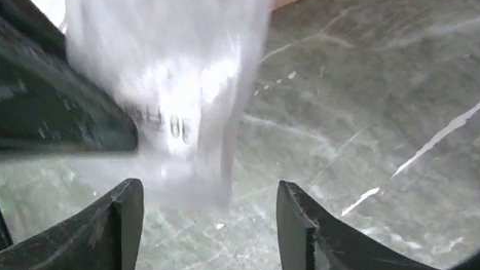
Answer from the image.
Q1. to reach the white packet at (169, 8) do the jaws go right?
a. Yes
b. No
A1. b.

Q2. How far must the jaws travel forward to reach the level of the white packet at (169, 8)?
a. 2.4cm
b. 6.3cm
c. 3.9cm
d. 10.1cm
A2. a.

